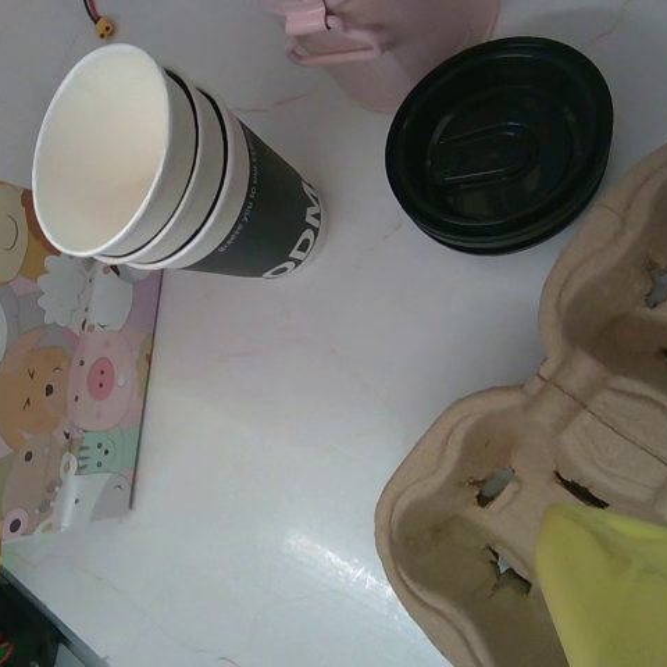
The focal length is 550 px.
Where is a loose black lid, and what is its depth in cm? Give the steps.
Position in the image: (499, 139)
Edge pixels: (386, 145), (610, 145)
Apparent size = 610 − 386 = 224 px
Physical size ≈ 9.0 cm
Depth = focal length × physical size ÷ apparent size = 550 × 9.0 ÷ 224 = 22.1 cm
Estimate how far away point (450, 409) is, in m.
0.22
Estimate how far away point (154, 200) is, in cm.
20.4
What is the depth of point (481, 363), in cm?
26.6
